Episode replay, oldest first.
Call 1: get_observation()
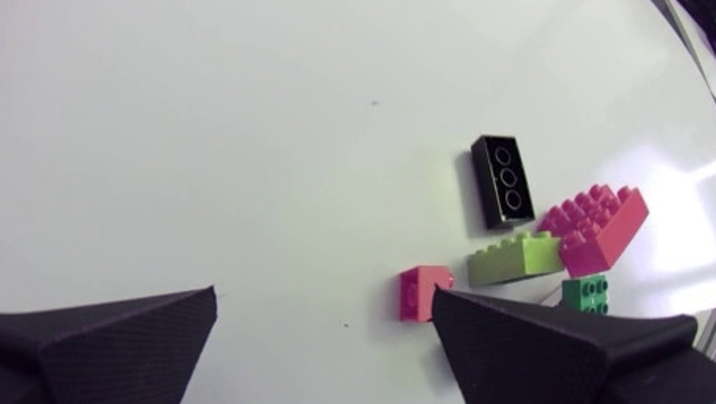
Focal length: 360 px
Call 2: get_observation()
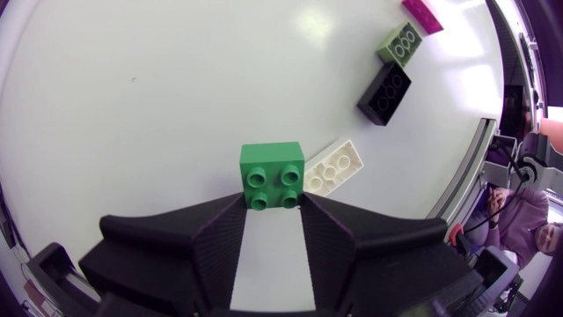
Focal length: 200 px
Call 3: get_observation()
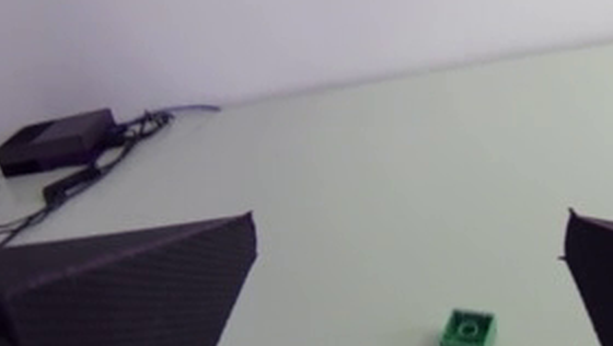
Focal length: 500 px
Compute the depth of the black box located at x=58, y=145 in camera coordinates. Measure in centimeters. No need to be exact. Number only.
79
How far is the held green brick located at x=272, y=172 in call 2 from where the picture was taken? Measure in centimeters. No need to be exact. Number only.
10
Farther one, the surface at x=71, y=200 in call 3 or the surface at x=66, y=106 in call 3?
surface at x=66, y=106 in call 3
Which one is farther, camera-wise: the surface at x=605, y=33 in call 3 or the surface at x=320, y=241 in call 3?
surface at x=605, y=33 in call 3
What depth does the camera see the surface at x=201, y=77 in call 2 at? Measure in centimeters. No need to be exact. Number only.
17
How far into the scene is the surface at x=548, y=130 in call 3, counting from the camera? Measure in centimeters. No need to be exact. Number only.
55
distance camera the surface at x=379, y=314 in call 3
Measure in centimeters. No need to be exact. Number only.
38
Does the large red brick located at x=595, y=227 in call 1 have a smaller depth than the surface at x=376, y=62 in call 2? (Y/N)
Y
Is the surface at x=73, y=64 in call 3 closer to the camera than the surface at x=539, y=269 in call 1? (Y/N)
N
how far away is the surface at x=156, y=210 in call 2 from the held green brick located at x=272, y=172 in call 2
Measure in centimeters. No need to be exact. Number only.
16
